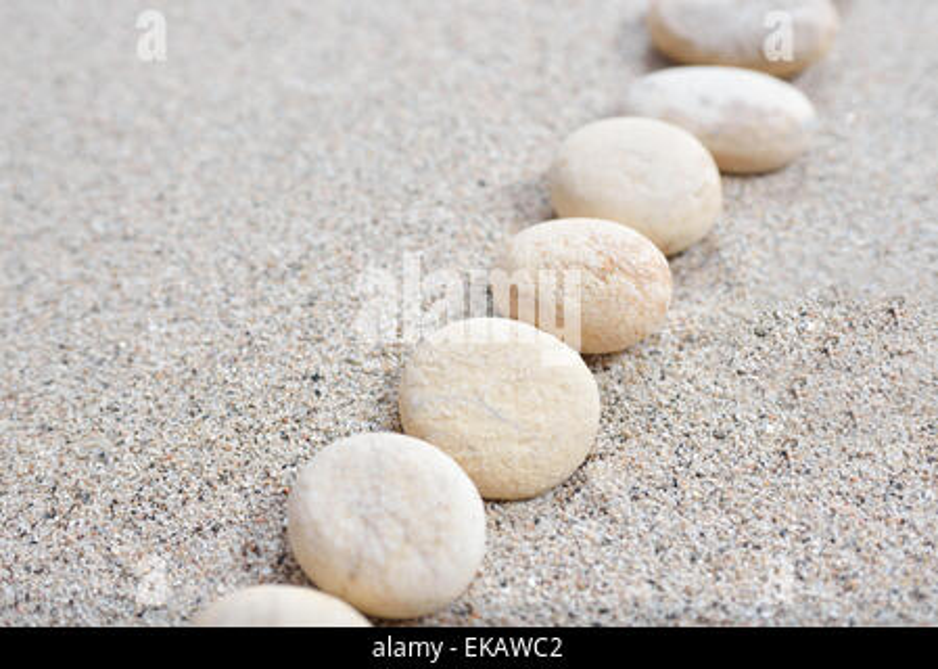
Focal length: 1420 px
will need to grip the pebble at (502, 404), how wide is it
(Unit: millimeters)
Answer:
It's about 40 mm across.
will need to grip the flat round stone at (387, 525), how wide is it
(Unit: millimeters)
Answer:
It's about 36 mm across.
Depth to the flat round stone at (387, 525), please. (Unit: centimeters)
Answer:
25.9 cm.
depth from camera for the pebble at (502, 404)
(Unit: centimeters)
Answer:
I'd say 28.0 cm.
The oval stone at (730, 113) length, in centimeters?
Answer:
About 4.6 cm.
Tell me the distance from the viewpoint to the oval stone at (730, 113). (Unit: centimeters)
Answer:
Roughly 35.4 cm from the viewpoint.
